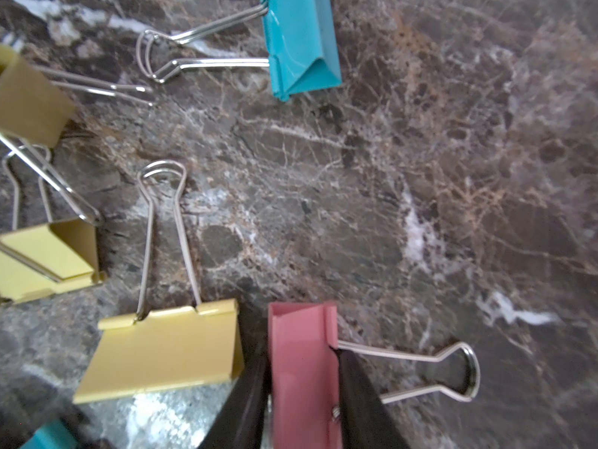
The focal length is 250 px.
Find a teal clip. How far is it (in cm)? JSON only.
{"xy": [302, 45], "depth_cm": 9.1}
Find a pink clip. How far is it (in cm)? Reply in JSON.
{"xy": [298, 396], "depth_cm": 8.4}
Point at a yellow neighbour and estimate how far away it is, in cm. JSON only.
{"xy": [164, 345], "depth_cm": 8.9}
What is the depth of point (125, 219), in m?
0.103
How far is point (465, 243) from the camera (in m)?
0.102
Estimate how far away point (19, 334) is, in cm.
9.9
